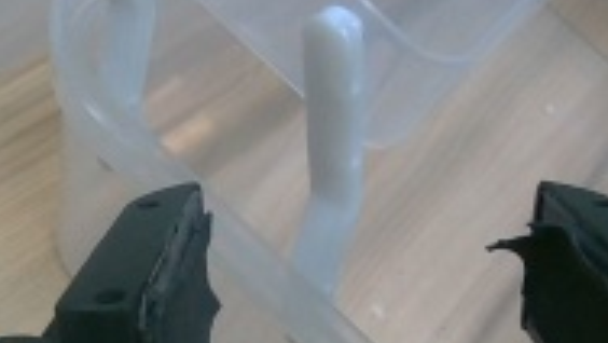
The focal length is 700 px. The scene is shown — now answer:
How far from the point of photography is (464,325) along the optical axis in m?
0.28

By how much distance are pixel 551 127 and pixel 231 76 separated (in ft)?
0.54

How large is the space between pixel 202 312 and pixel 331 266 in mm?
52

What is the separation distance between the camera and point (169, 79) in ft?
0.95

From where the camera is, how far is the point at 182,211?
101 mm

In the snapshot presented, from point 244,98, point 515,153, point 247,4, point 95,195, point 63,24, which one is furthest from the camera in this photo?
point 515,153

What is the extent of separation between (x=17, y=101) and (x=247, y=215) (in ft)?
0.30

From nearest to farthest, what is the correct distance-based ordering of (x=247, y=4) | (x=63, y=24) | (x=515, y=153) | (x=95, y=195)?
(x=247, y=4) → (x=63, y=24) → (x=95, y=195) → (x=515, y=153)

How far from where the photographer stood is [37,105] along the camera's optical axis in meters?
0.26

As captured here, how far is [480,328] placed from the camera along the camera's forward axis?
0.28 m

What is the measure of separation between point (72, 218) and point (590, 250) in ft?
0.51

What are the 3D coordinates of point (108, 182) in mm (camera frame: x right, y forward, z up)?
(-48, 173, -3)

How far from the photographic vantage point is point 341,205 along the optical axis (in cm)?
14.2

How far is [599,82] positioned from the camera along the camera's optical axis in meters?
0.39

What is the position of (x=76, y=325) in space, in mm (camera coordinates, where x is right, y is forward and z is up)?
(-25, 75, -17)

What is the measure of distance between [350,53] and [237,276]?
5.5 centimetres

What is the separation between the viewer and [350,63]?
12.1cm

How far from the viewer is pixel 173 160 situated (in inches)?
6.05

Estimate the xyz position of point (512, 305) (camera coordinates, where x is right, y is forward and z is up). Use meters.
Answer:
(0.088, 0.289, -0.057)

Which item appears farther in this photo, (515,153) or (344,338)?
(515,153)

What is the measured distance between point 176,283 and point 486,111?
0.921 ft

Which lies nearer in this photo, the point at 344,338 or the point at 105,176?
the point at 344,338
